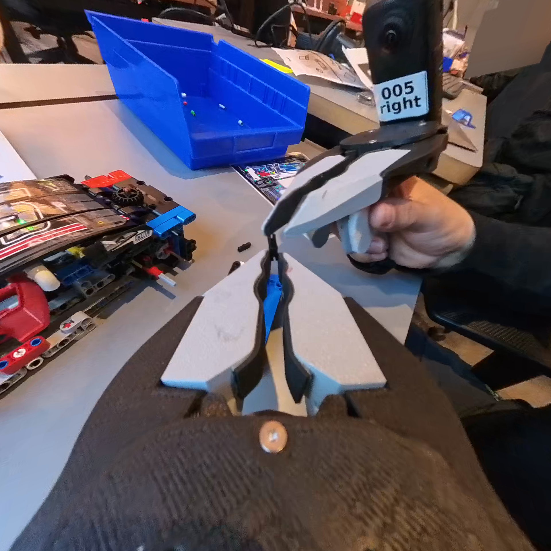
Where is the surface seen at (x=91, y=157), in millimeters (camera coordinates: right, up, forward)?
(-232, 149, 292)

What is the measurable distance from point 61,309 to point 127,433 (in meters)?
0.16

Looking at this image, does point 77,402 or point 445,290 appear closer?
point 77,402

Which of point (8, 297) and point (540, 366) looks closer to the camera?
point (8, 297)

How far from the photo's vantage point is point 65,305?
0.17m

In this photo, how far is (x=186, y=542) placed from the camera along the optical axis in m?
0.04

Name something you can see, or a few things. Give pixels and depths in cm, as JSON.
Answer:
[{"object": "blue bin", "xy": [208, 104], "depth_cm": 48.5}, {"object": "small black pin", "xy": [273, 246], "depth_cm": 13.7}, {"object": "sticker sheet", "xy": [268, 176], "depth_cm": 36.3}]

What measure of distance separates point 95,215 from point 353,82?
0.58 metres

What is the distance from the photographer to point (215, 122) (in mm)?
438

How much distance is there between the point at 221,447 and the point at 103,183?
23.2 cm

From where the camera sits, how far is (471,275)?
232 millimetres

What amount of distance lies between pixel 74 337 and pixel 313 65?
59.9 centimetres

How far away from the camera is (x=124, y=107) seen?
39.9 centimetres

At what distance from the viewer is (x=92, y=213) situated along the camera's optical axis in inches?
5.98

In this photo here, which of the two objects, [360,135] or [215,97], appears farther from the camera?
[215,97]

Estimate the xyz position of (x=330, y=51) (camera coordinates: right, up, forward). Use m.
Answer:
(0.146, 0.593, 0.612)

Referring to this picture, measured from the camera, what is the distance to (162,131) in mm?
330

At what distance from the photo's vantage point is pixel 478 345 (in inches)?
43.59
